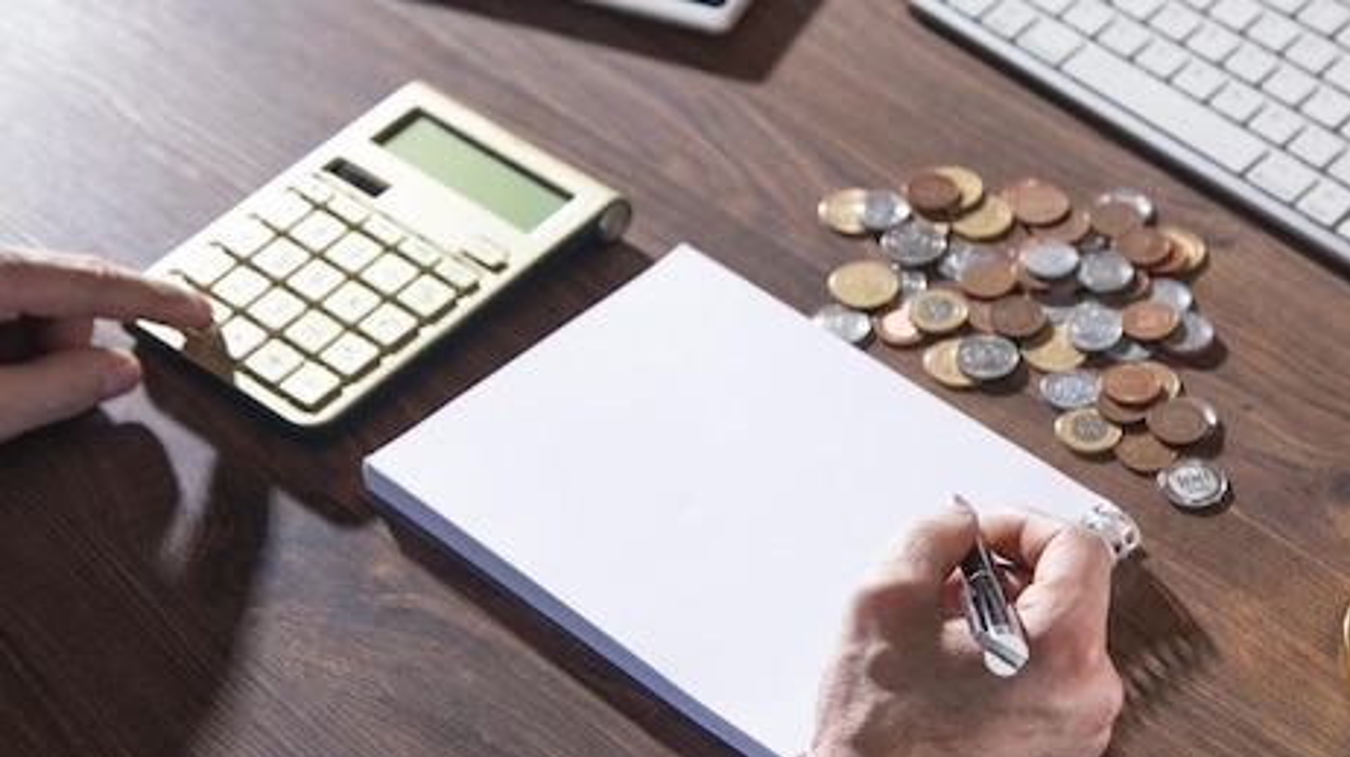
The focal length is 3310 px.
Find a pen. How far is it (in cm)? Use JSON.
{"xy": [989, 609], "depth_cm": 107.7}
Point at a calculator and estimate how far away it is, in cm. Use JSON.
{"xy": [375, 252], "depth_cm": 121.2}
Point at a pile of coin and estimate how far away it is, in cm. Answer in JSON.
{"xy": [1041, 308], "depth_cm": 123.5}
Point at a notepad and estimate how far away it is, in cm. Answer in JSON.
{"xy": [702, 486], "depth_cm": 115.8}
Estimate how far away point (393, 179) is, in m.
1.246
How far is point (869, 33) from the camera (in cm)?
134.9
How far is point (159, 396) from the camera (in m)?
1.192
